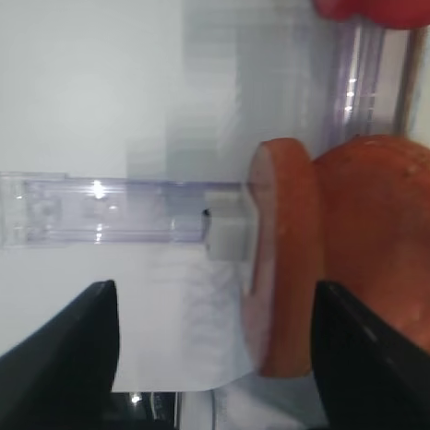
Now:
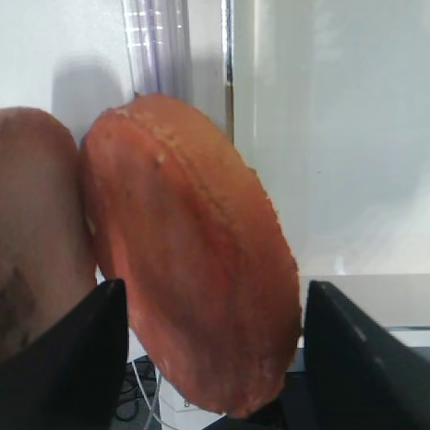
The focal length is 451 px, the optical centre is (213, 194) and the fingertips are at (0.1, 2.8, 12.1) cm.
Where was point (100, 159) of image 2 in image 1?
[332, 177]
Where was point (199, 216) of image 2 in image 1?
out of view
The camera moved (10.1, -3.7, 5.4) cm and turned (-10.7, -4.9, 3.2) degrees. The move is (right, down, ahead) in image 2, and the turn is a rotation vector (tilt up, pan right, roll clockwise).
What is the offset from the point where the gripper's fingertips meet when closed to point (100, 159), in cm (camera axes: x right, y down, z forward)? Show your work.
Match in image 1: (332, 177)
Lens distortion: small
Corrected for the turn = (332, 177) rotated by (10.7, 4.9, -3.2) degrees = (375, 81)
Parallax in x = 375 - 100 = 275 px
Pixels from centre = 375 - 213 = 162 px
Depth = (focal length * move right - pixels from centre * move ahead) / parallax = (451 * 10.1 - 162 * 5.4) / 275 = (4555.1 - 874.8) / 275 = 3680.3 / 275 = 13.4 cm
Right of the camera = (x - centre x) * depth / focal length = (100 - 213) * 13.4 / 451 = -3.4 cm
Down from the camera = (y - centre y) * depth / focal length = (159 - 194) * 13.4 / 451 = -1.0 cm
From the fingertips = (right, down, depth) - fingertips = (-3.4, -1.0, 13.4) - (0.1, 2.8, 12.1) = (-3.5, -3.8, 1.3) cm
Between the fingers? no
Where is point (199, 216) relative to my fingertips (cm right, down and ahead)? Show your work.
Match in image 1: out of view, so can't triangulate
Estimated depth ~ 10.2 cm
Right of the camera = (x - centre x) * depth / focal length = (199 - 213) * 10.2 / 451 = -0.3 cm
Down from the camera = (y - centre y) * depth / focal length = (216 - 194) * 10.2 / 451 = 0.5 cm
From the fingertips = (right, down, depth) - fingertips = (-0.3, 0.5, 10.2) - (0.1, 2.8, 12.1) = (-0.4, -2.3, -1.9) cm
Between the fingers? no
